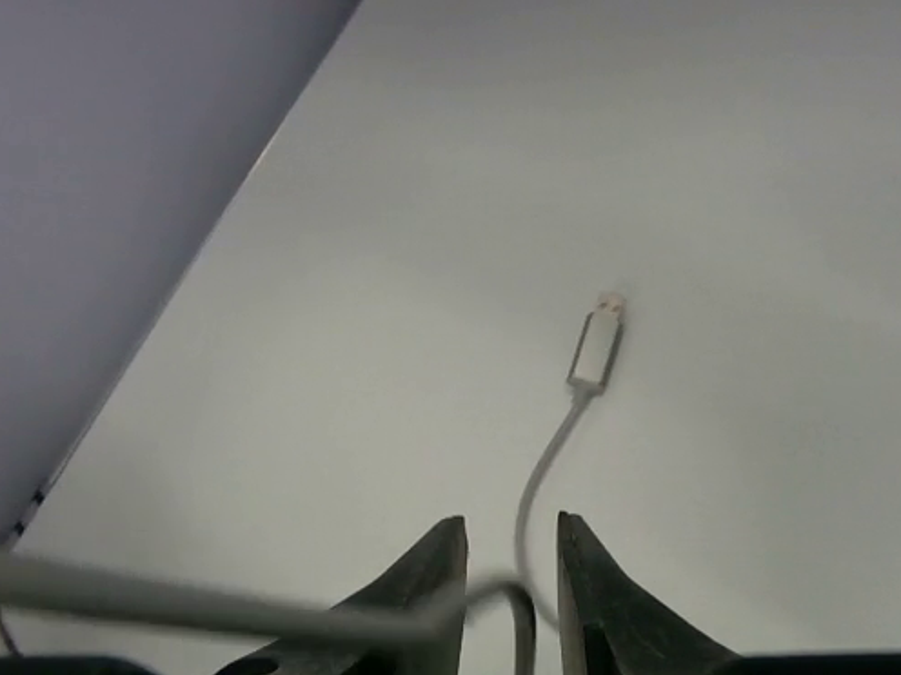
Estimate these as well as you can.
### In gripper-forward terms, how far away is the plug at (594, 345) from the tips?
16.9 cm forward.

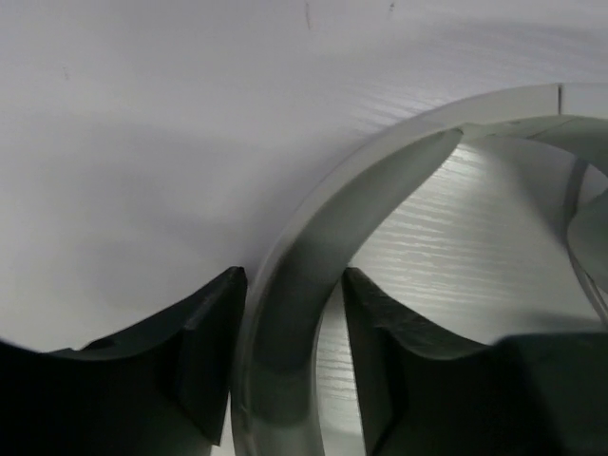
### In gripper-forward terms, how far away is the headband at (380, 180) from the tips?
0.9 cm forward.

